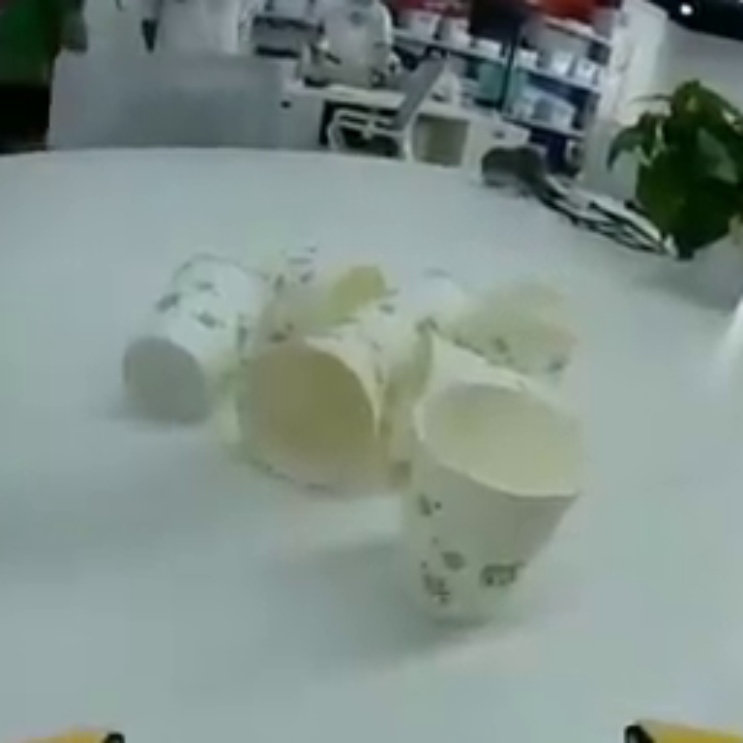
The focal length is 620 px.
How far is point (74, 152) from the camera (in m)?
0.884
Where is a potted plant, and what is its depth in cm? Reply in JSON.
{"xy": [715, 175], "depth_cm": 64.7}
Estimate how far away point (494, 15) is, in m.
3.313
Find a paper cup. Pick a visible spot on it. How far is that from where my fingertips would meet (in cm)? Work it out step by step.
Where the fingertips would meet: pixel (359, 686), depth ≈ 12.4 cm
Paper cup: pixel (489, 489), depth ≈ 20.3 cm
Ahead = object depth - fingertip depth = 20.3 - 12.4 = 7.9 cm
Right of the fingertips ≈ 4.2 cm
Down from the fingertips ≈ -3.7 cm
Total distance = sqrt(ahead^2 + right^2 + down^2) = sqrt(7.9^2 + 4.2^2 + (-3.7)^2) = 9.7 cm
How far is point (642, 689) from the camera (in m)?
0.240
